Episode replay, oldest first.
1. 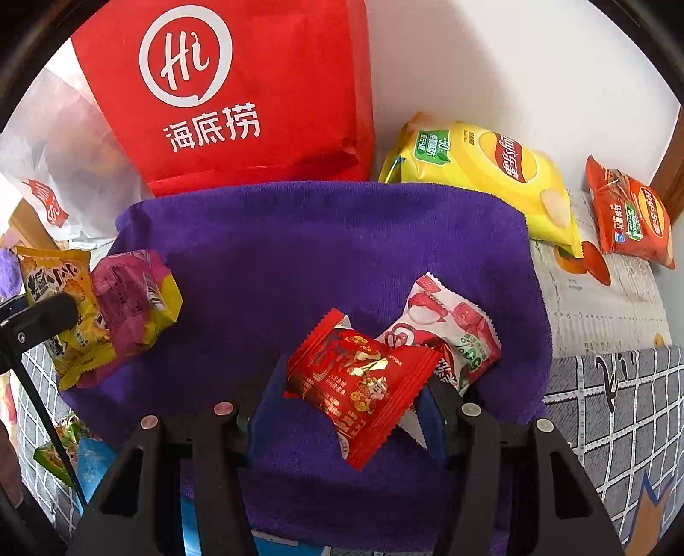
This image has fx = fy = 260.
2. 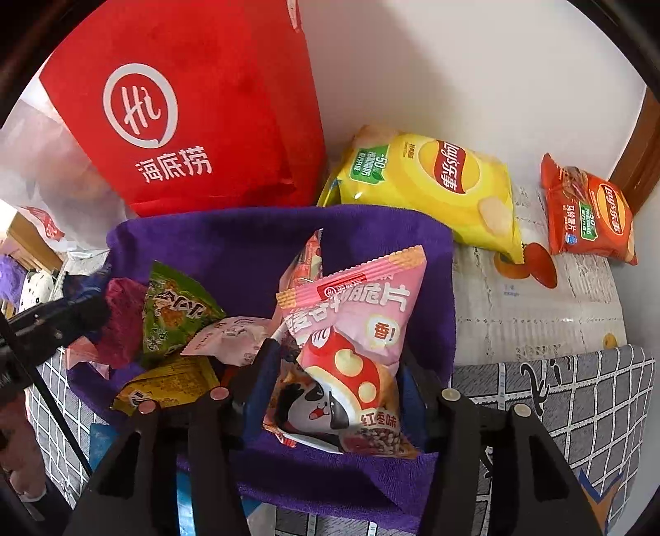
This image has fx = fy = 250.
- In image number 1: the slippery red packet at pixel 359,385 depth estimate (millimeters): 97
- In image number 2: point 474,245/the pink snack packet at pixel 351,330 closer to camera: pink snack packet at pixel 351,330
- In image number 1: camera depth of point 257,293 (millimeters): 171
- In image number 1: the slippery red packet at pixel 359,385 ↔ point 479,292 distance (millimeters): 91
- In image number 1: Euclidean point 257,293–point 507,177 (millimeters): 211
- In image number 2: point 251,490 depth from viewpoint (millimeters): 112
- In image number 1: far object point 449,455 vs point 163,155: point 163,155
